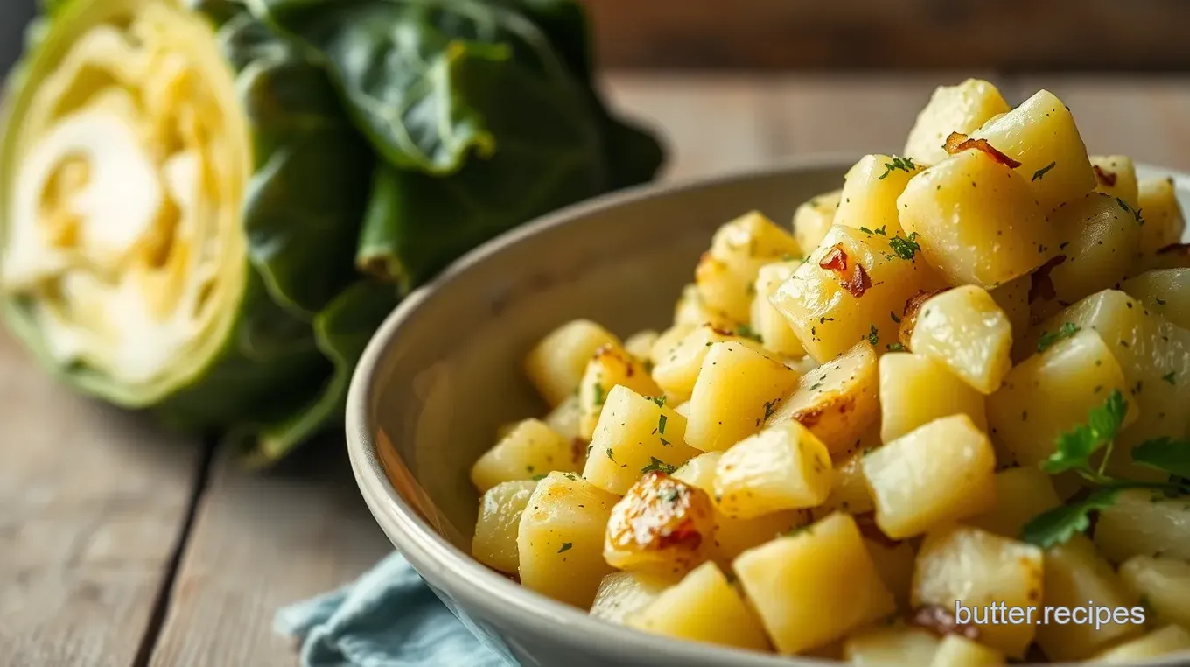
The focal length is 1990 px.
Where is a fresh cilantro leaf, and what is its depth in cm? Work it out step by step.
Pixel: (1067, 519)
Opposite edges: (1022, 541), (1117, 492)
Apparent size = √((1117 − 1022)² + (541 − 492)²) = 107 px
Physical size ≈ 1.6 cm
Depth = focal length × physical size / apparent size = 1990 × 1.6 / 107 = 29.8 cm
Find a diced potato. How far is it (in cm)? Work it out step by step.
Pixel: (840, 286)
Opposite edges: (790, 326), (919, 257)
Apparent size = √((919 − 790)² + (326 − 257)²) = 146 px
Physical size ≈ 2.3 cm
Depth = focal length × physical size / apparent size = 1990 × 2.3 / 146 = 31.3 cm
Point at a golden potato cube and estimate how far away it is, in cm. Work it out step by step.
Pixel: (814, 584)
Opposite edges: (745, 592), (879, 578)
Apparent size = √((879 − 745)² + (592 − 578)²) = 135 px
Physical size ≈ 1.9 cm
Depth = focal length × physical size / apparent size = 1990 × 1.9 / 135 = 28.0 cm
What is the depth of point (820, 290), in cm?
31.8
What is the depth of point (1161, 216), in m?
0.353
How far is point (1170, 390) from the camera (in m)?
0.301
